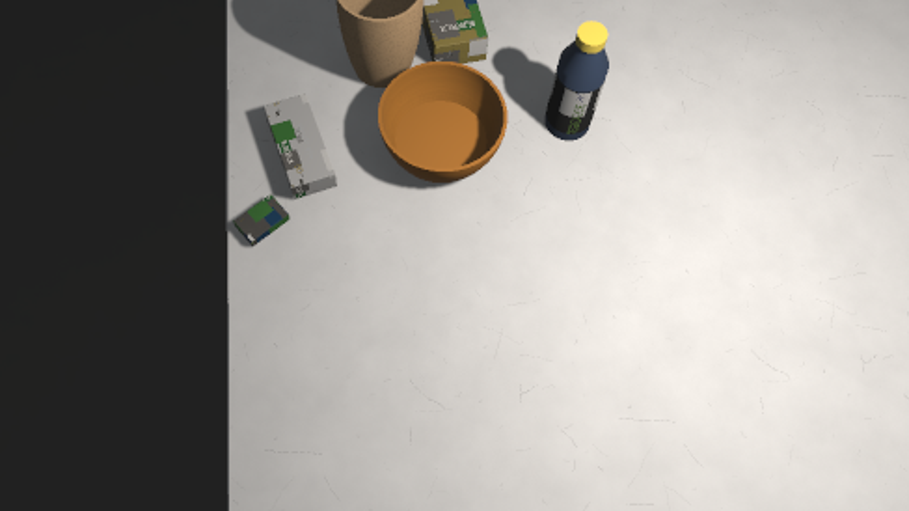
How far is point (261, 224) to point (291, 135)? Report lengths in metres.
About 0.11 m
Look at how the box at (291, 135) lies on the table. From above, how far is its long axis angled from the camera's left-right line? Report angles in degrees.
About 69 deg
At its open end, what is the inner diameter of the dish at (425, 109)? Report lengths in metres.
About 0.13 m
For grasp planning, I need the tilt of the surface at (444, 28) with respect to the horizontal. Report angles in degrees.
About 0 deg
